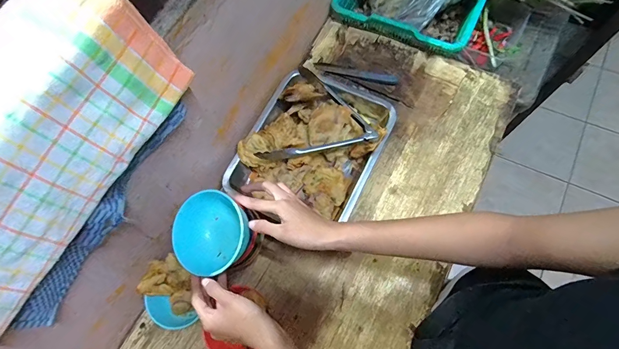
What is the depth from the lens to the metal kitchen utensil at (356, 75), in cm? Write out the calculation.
Edges: (315, 66), (398, 81)
Real size across the line of sight ≈ 18.2 cm
Size in the image = √((398 - 315)² + (81 - 66)²) = 84 px
Focal length ≈ 340 px
Depth = focal length × real size / size in the image = 340 × 18.2 / 84 = 73.7 cm
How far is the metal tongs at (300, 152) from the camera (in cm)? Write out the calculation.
Edges: (254, 154), (378, 134)
Real size across the line of sight ≈ 23.4 cm
Size in the image = √((378 - 254)² + (154 - 134)²) = 126 px
Depth = focal length × real size / size in the image = 340 × 23.4 / 126 = 63.1 cm
